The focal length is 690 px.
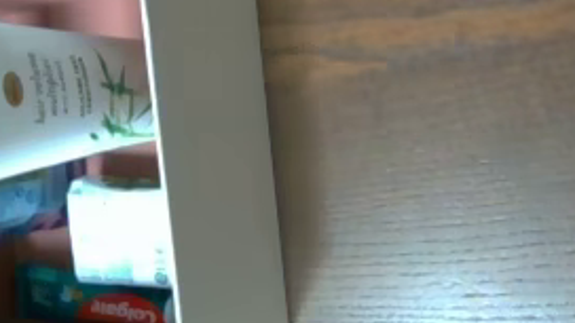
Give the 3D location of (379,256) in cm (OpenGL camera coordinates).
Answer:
(4.5, -4.5, -33.4)

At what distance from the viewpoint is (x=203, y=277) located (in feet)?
0.953

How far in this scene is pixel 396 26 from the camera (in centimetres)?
31.5

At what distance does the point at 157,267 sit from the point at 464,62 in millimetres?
184

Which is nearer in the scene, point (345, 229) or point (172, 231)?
point (172, 231)

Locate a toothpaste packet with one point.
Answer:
[91, 298]

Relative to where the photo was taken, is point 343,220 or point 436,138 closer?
point 436,138

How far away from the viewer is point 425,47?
0.310m

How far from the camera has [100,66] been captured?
28.8cm

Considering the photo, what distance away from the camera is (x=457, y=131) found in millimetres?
309

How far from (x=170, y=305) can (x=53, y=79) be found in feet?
0.479

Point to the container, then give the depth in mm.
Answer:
(218, 153), 305 mm

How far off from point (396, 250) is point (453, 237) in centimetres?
2.9

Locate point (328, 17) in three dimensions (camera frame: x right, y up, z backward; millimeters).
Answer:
(20, 70, -329)

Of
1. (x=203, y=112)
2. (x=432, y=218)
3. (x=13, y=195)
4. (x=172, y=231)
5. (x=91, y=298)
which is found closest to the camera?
(x=172, y=231)

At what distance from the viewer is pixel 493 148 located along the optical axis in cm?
30.3

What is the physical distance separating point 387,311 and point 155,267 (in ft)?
0.393

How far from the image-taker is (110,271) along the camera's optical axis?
1.221ft

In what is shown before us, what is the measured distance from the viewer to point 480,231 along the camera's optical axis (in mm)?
311
